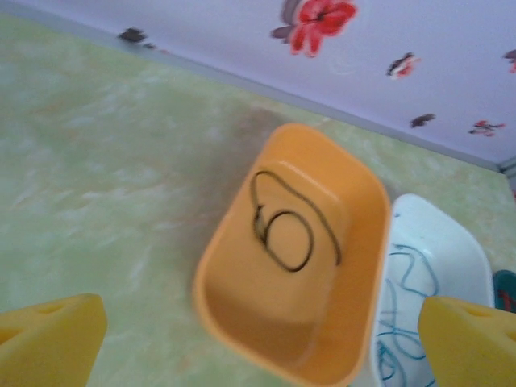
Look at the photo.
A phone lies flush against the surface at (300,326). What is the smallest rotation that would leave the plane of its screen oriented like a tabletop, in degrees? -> 1
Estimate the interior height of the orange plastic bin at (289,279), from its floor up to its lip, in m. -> 0.062
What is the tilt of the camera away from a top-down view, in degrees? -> 36
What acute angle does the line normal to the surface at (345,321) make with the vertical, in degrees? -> 84
